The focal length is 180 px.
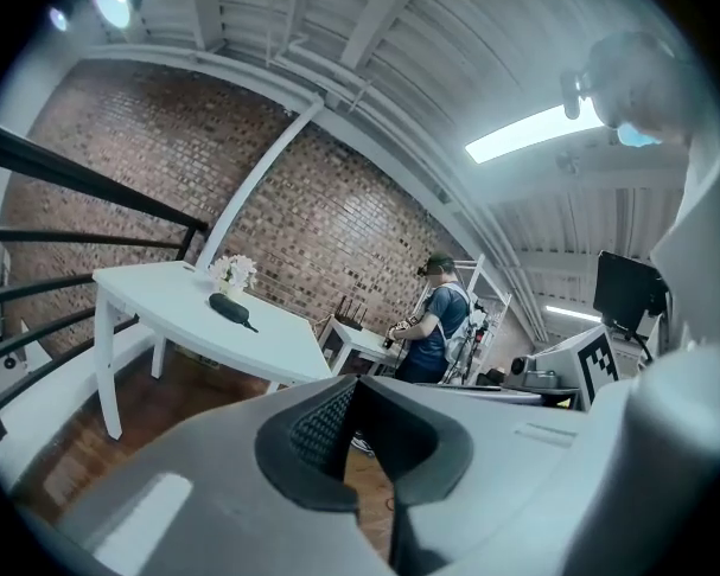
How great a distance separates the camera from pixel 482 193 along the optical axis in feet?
5.615

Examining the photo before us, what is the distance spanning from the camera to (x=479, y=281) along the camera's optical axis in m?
1.833

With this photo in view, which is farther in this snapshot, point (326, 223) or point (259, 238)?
point (326, 223)

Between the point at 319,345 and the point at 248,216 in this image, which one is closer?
the point at 248,216

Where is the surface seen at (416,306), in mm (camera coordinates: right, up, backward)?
(695, -225, -2129)

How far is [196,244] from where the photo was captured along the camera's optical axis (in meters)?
1.198

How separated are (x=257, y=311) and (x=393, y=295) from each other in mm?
1515

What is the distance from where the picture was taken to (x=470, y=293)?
161.4cm

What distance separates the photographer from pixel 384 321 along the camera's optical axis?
6.635 ft

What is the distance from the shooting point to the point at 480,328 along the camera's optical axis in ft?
3.590

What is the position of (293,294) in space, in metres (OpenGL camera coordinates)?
(-0.617, -0.061, -1.602)

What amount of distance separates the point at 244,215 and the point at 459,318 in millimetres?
1898

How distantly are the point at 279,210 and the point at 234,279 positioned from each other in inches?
43.44

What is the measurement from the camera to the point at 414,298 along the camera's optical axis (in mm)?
2142

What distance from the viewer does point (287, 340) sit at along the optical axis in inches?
25.68

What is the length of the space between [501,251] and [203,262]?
137.83 inches

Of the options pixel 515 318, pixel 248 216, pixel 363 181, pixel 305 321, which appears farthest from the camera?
pixel 515 318

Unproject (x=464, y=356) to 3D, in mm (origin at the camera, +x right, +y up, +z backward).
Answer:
(699, -457, -1067)

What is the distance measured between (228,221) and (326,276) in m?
0.990

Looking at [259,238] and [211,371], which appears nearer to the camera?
[211,371]

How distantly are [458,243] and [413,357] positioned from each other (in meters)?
1.914

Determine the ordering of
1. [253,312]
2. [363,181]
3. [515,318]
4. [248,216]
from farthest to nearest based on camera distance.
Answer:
[515,318]
[363,181]
[248,216]
[253,312]

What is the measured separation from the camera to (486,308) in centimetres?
213.2
